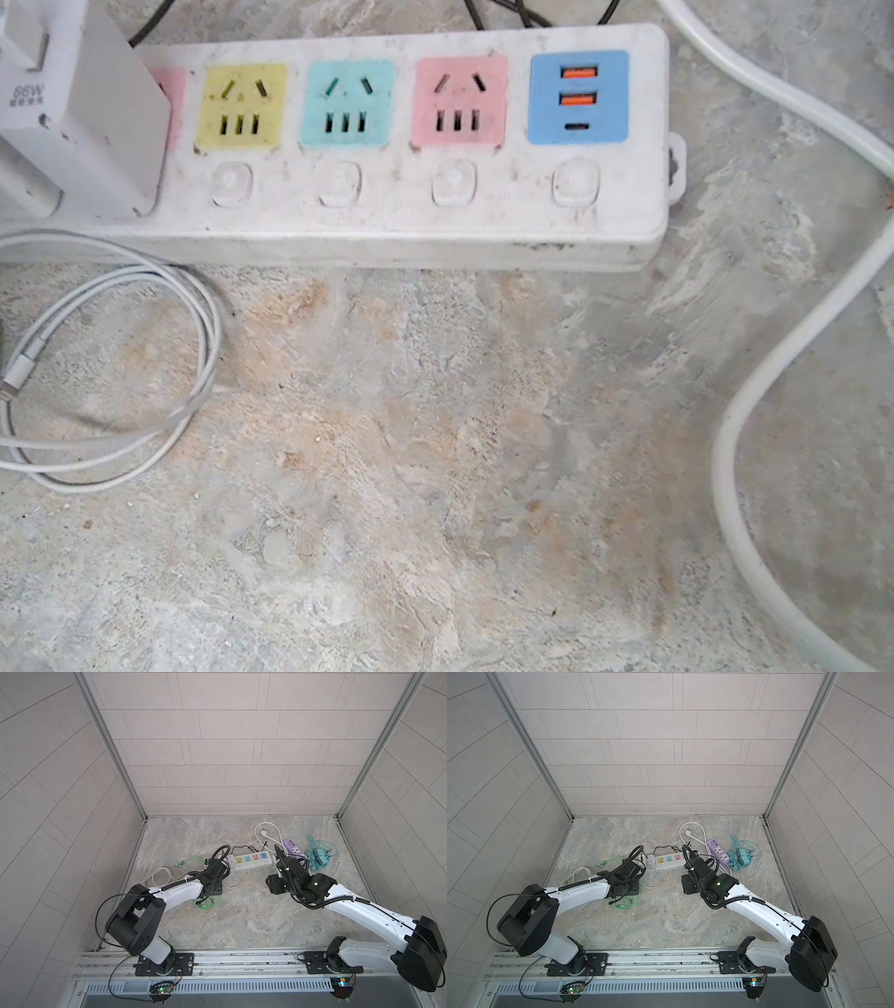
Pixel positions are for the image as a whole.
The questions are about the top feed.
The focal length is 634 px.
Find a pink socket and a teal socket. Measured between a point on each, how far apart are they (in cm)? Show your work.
Pink socket: pixel (461, 103), depth ≈ 23.3 cm
Teal socket: pixel (354, 103), depth ≈ 23.9 cm
Gap in the image plane ≈ 4.0 cm
Depth gap = 23.9 − 23.3 = 0.6 cm
Distance = √(gap in the image plane² + depth gap²) = √(4.0² + 0.6²) = 4.0 cm
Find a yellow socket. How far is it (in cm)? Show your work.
Pixel: (243, 107)
Edge pixels: (241, 64), (241, 149)
Apparent size = 149 − 64 = 85 px
Actual size ≈ 3.4 cm
Distance from the camera = focal length × actual size ÷ apparent size = 634 × 3.4 ÷ 85 = 25.4 cm
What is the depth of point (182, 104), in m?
0.25
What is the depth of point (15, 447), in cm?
25.0
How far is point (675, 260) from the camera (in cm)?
24.0
